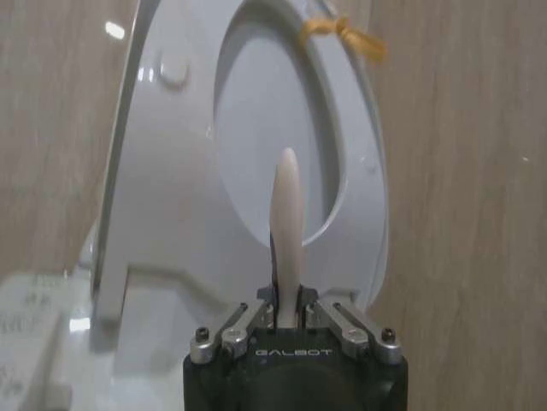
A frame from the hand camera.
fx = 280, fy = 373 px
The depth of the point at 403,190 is 737 millimeters.
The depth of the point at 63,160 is 538 millimeters.
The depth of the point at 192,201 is 301 millimeters.
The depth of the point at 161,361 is 294 millimeters.
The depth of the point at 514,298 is 507 millimeters.
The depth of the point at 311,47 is 450 millimeters.
